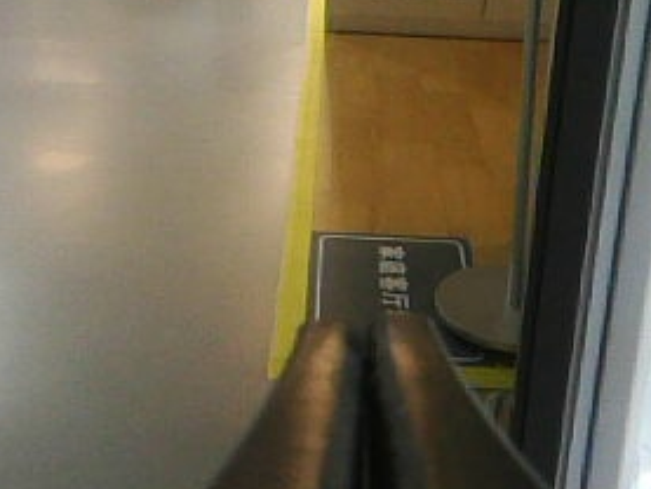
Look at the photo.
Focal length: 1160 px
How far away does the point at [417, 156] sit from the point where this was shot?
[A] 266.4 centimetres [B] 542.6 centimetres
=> [A] 266.4 centimetres
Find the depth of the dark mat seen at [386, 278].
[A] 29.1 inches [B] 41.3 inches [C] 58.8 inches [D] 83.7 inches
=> [D] 83.7 inches
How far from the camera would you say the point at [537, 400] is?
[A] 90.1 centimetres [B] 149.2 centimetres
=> [A] 90.1 centimetres
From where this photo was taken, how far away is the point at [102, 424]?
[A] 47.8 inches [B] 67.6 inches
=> [B] 67.6 inches
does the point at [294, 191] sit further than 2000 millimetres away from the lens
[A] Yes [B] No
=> [A] Yes
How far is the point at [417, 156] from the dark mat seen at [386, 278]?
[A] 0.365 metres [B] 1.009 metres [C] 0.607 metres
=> [C] 0.607 metres
